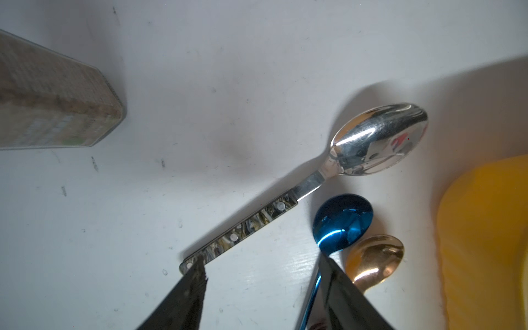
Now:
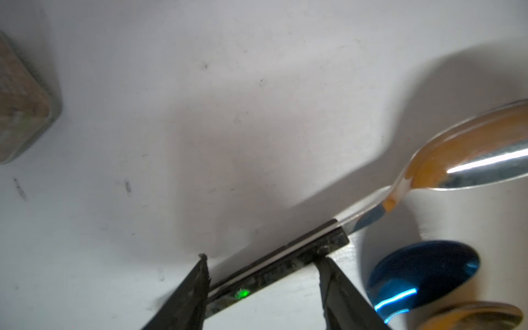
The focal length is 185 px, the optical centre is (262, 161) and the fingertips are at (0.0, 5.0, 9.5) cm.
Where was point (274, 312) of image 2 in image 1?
[255, 252]
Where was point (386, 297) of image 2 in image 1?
[323, 235]
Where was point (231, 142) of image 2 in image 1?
[229, 136]
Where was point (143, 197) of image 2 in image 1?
[171, 170]
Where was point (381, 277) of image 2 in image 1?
[319, 220]
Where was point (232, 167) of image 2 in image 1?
[228, 152]
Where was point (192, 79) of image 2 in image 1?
[206, 98]
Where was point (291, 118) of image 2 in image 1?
[265, 122]
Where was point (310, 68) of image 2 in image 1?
[276, 93]
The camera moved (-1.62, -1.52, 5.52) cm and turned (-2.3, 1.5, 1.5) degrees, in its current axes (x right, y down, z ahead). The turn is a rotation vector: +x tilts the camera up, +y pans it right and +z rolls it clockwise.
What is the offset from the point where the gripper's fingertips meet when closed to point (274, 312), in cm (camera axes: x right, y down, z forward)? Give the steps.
In image 1: (255, 252)
Lens distortion: small
Without the rotation = (255, 252) rotated by (2.3, -1.5, -1.5) degrees = (253, 243)
Shift in y = 243 − 312 = -69 px
Pixels from centre = 243 − 161 = 82 px
Depth = (focal length × move down − pixels from centre × move ahead) ÷ shift = (185 × (-1.52) − 82 × 5.52) ÷ (-69) = (-281.2 − 452.64) ÷ (-69) = -733.84 ÷ (-69) = 10.6 cm
Right of the camera ≈ 0.7 cm
Down from the camera ≈ 8.1 cm
From the fingertips = (right, down, depth) − fingertips = (0.7, 8.1, 10.6) − (0.0, 5.0, 9.5) = (0.7, 3.1, 1.1) cm
If I closed now, would that point be between the fingertips? no
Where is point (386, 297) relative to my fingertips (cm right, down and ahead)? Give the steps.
In image 1: (323, 235)
Lens distortion: small
Without the rotation = (323, 235) rotated by (2.3, -1.5, -1.5) degrees = (319, 224)
Shift in y = 224 − 297 = -73 px
Pixels from centre = 224 − 161 = 63 px
Depth = (focal length × move down − pixels from centre × move ahead) ÷ shift = (185 × (-1.52) − 63 × 5.52) ÷ (-73) = (-281.2 − 347.76) ÷ (-73) = -628.96 ÷ (-73) = 8.6 cm
Right of the camera ≈ 5.8 cm
Down from the camera ≈ 5.9 cm
From the fingertips = (right, down, depth) − fingertips = (5.8, 5.9, 8.6) − (0.0, 5.0, 9.5) = (5.8, 0.9, -0.9) cm
If I closed now, would that point be between the fingertips? no
